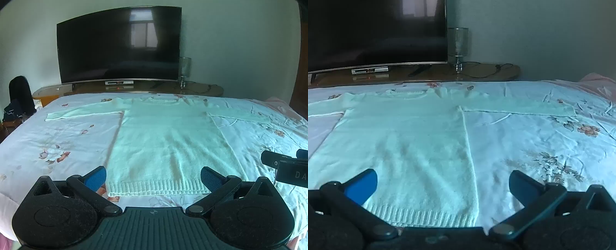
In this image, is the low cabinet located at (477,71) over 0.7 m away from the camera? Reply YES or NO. YES.
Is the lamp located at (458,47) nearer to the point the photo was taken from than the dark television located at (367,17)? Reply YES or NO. NO.
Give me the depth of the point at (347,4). The camera is 0.97 m from the point at (347,4).
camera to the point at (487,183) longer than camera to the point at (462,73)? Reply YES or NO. NO.
